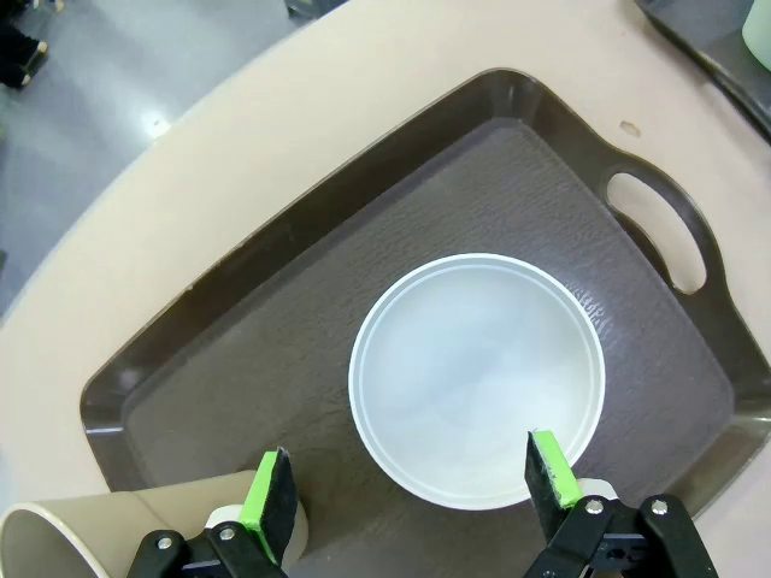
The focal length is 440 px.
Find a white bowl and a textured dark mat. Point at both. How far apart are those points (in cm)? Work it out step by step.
White bowl: pixel (476, 372), depth ≈ 23.2 cm
Textured dark mat: pixel (481, 205), depth ≈ 25.7 cm
Difference across the image ≈ 9.7 cm
Depth difference = 25.7 - 23.2 = 2.5 cm
Straight-line distance = sqrt(difference across the image^2 + depth difference^2) = sqrt(9.7^2 + 2.5^2) = 10.0 cm
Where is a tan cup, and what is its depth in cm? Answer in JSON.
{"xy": [49, 542], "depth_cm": 12.1}
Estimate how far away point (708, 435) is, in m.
0.20
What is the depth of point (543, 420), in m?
0.20
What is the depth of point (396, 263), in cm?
25.8
